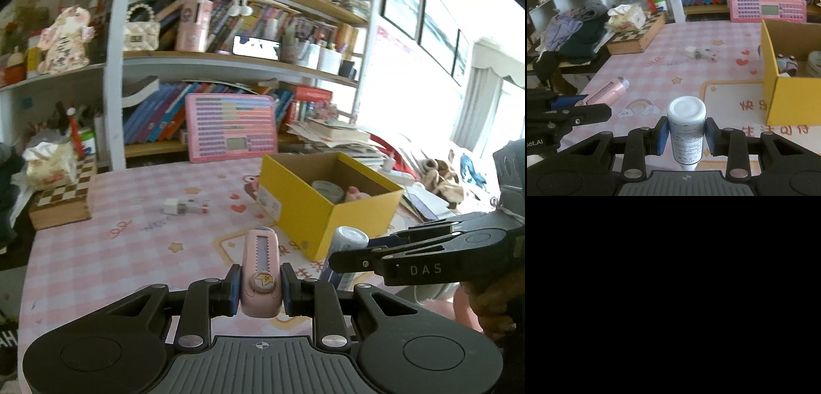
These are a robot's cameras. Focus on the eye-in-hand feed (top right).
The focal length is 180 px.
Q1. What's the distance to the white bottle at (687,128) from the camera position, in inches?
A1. Approximately 5 in.

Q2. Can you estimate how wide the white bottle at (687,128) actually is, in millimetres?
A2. It's about 25 mm across.

